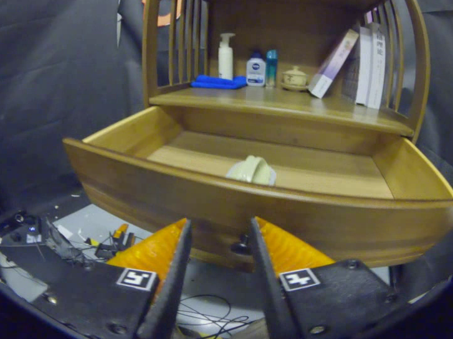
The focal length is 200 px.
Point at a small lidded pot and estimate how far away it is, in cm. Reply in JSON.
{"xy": [295, 78], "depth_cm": 53.2}
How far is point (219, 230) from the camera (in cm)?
15.7
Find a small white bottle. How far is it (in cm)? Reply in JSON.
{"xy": [256, 70], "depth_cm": 59.3}
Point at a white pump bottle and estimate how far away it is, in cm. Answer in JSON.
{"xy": [227, 56], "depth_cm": 56.4}
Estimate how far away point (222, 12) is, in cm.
55.8
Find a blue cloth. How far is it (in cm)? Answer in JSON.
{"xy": [219, 81], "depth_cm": 54.4}
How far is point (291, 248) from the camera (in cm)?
9.3
